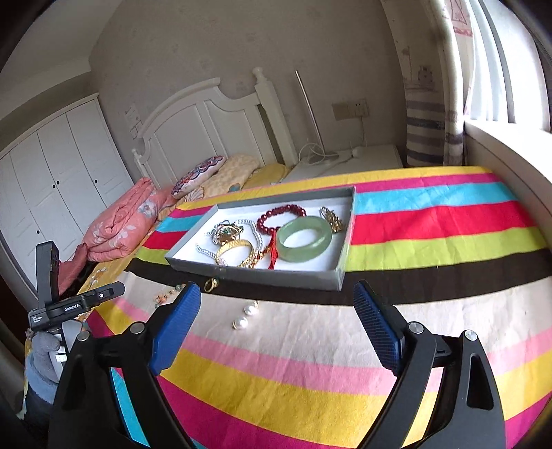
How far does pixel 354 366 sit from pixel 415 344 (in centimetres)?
10.7

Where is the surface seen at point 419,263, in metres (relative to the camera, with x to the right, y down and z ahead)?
(0.152, 0.038, 0.189)

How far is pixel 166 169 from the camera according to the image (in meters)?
1.601

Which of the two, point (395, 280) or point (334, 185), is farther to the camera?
point (334, 185)

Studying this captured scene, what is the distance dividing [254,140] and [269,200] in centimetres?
89.6

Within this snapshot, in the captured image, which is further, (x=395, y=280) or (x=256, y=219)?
(x=256, y=219)

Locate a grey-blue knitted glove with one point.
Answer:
[43, 362]

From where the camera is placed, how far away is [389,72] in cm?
67.8

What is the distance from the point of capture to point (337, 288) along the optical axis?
0.203 m

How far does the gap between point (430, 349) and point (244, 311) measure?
20.4cm

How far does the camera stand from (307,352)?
0.162 m

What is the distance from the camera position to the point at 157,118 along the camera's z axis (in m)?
1.281

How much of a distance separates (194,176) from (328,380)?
110.2cm

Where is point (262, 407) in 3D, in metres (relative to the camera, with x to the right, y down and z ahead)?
(-0.012, 0.147, 0.128)

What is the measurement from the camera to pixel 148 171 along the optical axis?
1.727 m

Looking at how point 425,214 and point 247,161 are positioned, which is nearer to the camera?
point 425,214

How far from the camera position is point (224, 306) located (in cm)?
24.0

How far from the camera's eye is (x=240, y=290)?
25.5 centimetres
